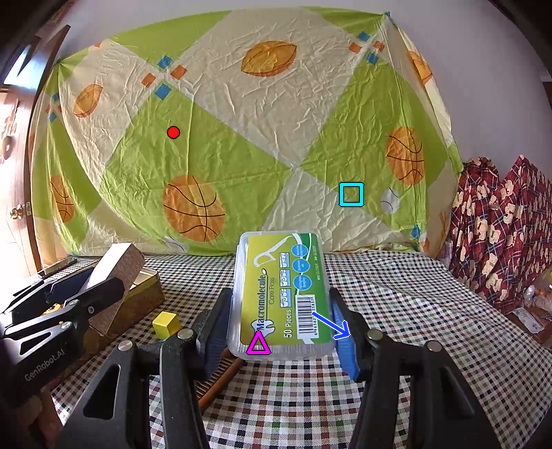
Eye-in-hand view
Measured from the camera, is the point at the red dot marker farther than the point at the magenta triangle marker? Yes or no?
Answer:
Yes.
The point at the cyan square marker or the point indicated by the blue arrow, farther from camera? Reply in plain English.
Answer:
That's the point at the cyan square marker.
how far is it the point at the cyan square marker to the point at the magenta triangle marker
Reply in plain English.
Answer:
Looks like 457 mm.
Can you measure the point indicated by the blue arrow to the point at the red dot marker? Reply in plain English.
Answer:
About 519 mm, straight-line.
